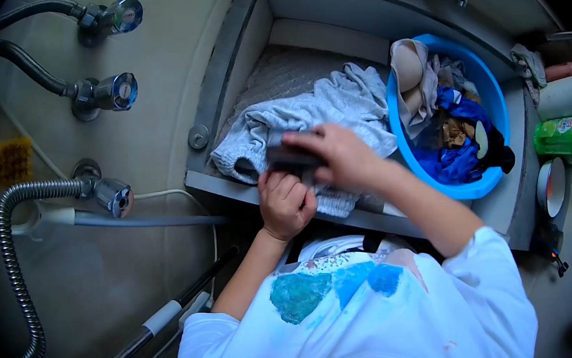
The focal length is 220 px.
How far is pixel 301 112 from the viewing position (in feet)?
1.16

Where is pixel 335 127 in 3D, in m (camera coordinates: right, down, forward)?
(0.074, -0.078, 0.319)

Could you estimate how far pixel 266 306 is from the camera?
220 mm

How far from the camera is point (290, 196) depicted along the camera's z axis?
31.4cm

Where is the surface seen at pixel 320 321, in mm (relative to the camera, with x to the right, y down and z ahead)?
(35, 148, 189)

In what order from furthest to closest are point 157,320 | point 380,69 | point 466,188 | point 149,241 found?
point 380,69 > point 466,188 > point 149,241 > point 157,320

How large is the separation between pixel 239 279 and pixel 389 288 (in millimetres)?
240

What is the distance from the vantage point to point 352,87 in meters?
0.42

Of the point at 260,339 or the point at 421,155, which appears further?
the point at 421,155

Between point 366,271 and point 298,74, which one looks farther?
point 298,74

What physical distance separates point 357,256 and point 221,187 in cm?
26.1

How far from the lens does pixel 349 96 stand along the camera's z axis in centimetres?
42.1

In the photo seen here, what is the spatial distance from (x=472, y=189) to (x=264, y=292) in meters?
0.49

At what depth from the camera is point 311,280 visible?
0.808ft

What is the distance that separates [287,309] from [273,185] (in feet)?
0.58

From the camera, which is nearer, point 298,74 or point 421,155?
point 421,155

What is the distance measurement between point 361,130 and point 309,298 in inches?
11.13

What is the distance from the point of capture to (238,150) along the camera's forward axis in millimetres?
345

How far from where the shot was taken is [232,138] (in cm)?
40.6

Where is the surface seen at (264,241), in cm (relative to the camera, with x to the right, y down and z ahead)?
(-3.5, 10.4, 35.2)

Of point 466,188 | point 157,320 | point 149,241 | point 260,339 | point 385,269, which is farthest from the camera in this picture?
point 466,188

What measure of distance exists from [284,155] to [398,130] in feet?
0.76

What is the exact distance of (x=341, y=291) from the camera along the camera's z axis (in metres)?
0.22
